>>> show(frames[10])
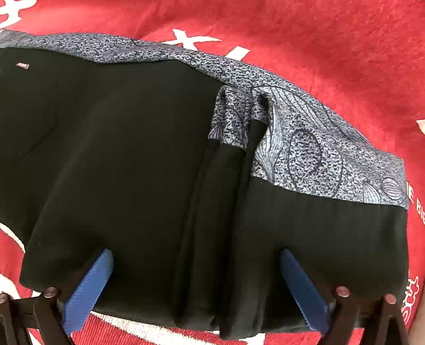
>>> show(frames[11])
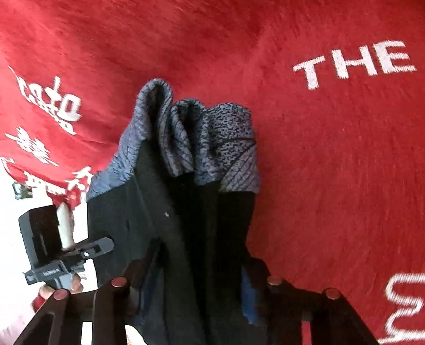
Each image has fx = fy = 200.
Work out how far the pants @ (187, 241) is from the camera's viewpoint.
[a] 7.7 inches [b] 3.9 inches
[b]
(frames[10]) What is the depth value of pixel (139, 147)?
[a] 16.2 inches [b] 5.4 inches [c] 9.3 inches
[b]
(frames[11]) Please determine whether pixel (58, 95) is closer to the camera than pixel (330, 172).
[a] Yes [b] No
[b]
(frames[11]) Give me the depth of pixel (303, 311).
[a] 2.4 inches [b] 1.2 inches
[a]
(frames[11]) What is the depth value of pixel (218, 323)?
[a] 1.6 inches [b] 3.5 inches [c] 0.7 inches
[b]
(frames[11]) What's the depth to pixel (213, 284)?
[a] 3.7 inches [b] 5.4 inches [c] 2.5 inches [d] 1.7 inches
[a]
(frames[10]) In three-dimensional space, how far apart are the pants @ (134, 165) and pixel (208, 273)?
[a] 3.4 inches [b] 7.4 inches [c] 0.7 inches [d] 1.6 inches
[a]
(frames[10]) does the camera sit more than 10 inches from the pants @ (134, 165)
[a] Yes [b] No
[b]
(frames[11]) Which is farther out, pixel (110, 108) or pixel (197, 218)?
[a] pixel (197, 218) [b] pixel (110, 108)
[b]
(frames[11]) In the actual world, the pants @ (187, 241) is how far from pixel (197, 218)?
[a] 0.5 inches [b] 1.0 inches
[a]
